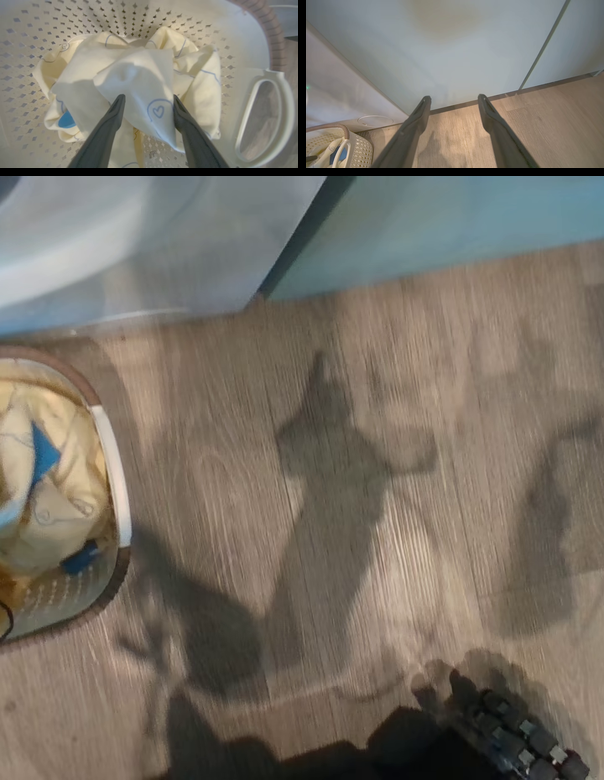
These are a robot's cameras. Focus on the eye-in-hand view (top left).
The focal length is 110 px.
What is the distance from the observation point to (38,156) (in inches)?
5.58

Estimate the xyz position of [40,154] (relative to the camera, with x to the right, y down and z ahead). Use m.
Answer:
(-0.146, 0.098, 0.146)

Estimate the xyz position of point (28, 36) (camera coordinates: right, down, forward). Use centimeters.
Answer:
(-14.4, -5.4, 12.8)

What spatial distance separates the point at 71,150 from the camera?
17.9 centimetres

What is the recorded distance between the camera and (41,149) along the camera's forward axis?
149mm

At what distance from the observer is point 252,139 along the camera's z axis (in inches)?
4.16

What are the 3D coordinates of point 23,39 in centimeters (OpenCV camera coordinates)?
(-15.0, -5.1, 12.7)

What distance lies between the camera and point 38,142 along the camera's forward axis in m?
0.15

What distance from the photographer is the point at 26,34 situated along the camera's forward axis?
125 millimetres

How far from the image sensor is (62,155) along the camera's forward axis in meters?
0.17

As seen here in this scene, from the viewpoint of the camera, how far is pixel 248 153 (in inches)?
4.23

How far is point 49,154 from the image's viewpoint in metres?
0.15
